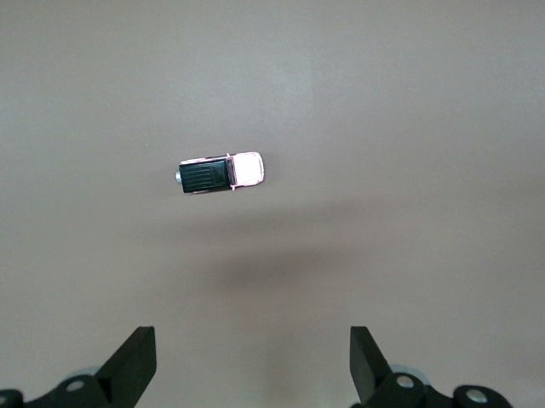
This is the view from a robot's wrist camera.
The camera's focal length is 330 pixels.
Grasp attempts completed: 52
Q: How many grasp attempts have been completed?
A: A total of 52 grasp attempts have been completed.
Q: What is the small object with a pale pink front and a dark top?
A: It is a toy car.
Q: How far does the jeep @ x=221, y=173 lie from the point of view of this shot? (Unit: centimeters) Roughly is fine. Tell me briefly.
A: The jeep @ x=221, y=173 lies at roughly 49cm from the camera.
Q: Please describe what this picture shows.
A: A small toy vehicle rests on a plain grey surface, with the two dark fingers of a gripper visible at the bottom of the view.
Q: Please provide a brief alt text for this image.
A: Toy car on a grey surface before an open gripper
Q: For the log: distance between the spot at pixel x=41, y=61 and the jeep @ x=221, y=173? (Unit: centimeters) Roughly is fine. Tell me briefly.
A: The segment joining the spot at pixel x=41, y=61 and the jeep @ x=221, y=173 has a length of 32cm.
